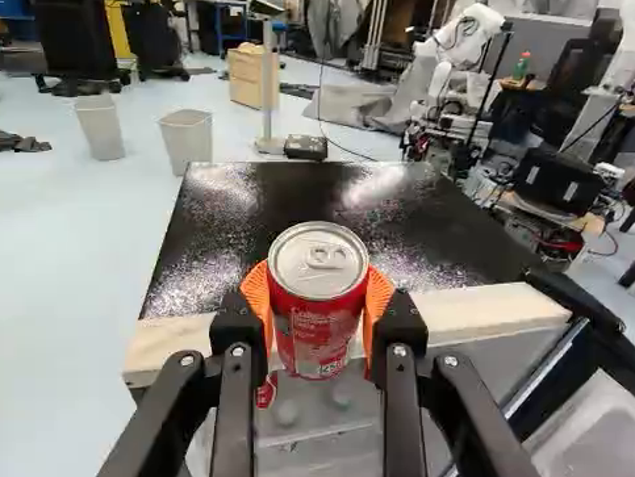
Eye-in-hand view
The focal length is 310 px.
sensor-to-spot at (359, 120) distance: 11.0 feet
point-to-point distance the wooden cabinet at (250, 79)–the spot at (464, 75): 7.1 feet
range to the floor at (21, 276): 4.3 feet
